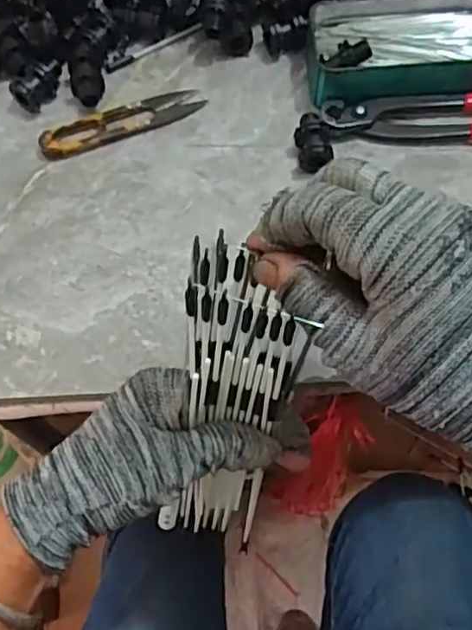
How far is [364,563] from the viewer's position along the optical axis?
0.51 metres

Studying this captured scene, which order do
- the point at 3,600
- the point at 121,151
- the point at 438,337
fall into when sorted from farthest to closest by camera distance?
the point at 121,151 → the point at 3,600 → the point at 438,337

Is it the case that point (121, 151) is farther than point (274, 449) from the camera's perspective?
Yes

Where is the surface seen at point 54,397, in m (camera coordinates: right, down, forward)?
(-0.111, 0.051, 0.378)

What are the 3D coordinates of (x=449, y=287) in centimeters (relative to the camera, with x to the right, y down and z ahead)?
(7.5, -0.9, 21.9)

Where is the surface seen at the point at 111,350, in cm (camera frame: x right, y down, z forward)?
(-7.7, 2.3, 38.7)

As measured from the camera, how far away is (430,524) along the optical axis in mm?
503

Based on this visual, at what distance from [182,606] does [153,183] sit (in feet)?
1.16

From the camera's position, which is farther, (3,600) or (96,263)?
(96,263)

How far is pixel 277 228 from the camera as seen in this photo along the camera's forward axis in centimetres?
25.4

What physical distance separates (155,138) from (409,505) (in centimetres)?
35.5

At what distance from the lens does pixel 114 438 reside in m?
0.29

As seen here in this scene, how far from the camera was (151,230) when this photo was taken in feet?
1.39

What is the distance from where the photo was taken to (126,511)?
290 millimetres

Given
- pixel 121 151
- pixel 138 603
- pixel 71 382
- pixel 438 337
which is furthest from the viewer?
pixel 138 603

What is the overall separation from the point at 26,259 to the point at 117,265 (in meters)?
0.06

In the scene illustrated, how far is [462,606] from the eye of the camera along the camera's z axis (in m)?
0.47

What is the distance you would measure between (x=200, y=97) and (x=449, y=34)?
0.617ft

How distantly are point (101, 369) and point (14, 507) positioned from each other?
11.3cm

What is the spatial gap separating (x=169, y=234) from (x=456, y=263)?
24.0cm

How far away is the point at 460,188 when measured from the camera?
432 millimetres

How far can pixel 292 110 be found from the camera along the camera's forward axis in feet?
1.53

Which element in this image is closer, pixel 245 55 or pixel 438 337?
pixel 438 337
